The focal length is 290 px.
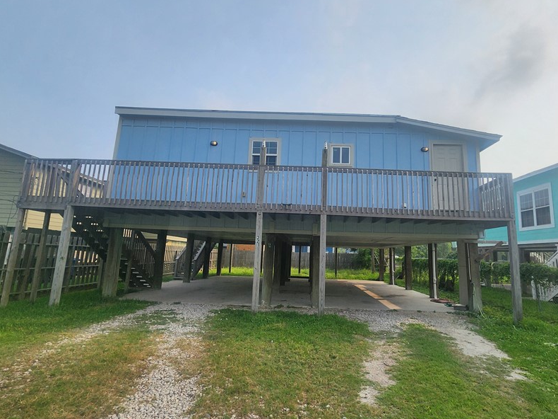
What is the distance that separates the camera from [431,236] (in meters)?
8.47

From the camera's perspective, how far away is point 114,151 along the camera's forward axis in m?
10.2

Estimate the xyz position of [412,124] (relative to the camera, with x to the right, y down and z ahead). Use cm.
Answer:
(441, -278, 931)

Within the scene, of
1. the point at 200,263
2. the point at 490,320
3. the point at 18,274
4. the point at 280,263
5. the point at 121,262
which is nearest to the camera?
the point at 490,320

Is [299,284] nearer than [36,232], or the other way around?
[36,232]

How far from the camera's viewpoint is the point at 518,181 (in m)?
13.7

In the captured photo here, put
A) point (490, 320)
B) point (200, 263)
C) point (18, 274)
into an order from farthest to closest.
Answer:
1. point (200, 263)
2. point (18, 274)
3. point (490, 320)

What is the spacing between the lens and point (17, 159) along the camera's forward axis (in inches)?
539

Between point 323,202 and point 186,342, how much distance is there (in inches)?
175

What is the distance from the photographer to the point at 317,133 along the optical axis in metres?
9.82

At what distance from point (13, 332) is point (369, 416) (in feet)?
20.7

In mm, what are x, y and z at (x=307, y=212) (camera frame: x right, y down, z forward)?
(797, 76, 7684)

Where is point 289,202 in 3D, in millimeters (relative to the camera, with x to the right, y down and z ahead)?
(364, -219, 8379)

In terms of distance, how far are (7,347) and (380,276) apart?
53.5ft

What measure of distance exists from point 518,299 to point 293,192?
619 centimetres

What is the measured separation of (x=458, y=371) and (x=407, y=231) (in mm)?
4852

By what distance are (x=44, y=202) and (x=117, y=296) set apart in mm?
3408

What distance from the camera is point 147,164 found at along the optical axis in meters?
8.45

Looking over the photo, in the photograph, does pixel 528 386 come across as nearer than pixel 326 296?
Yes

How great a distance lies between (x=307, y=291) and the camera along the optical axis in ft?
41.1

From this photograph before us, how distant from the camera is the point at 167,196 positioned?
8.19m

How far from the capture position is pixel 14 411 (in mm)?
3134

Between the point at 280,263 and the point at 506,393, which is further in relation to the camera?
the point at 280,263
